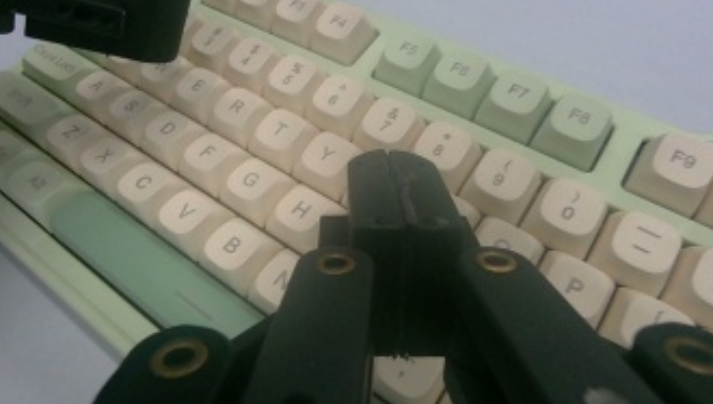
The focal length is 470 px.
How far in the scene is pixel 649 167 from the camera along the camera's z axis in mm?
126

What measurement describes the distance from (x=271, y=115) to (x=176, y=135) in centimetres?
3.1

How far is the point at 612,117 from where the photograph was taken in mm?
142

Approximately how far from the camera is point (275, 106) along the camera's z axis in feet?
0.520

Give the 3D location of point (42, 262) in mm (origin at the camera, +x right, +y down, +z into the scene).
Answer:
(-95, 18, 141)

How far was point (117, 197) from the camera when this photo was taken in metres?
0.144

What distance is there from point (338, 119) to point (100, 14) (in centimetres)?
7.0

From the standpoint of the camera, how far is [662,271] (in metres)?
0.112

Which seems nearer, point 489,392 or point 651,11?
point 489,392

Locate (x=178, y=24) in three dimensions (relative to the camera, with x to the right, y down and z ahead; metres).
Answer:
(-0.052, -0.051, 0.135)

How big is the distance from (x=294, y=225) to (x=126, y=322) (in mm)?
53

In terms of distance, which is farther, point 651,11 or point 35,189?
point 651,11

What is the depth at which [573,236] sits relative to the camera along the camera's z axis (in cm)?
12.0

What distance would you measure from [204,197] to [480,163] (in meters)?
0.081

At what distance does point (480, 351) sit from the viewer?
0.208 ft

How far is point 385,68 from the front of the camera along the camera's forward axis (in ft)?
0.510

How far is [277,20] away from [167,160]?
2.59 inches

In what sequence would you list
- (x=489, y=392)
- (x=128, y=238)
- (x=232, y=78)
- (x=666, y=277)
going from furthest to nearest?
(x=232, y=78), (x=128, y=238), (x=666, y=277), (x=489, y=392)

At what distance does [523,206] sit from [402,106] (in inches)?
1.82

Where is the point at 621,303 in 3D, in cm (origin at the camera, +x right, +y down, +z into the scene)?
(6.3, 2.4, 11.2)

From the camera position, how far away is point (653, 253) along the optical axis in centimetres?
11.5

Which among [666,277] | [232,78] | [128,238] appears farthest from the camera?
[232,78]

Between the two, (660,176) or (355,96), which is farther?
(355,96)
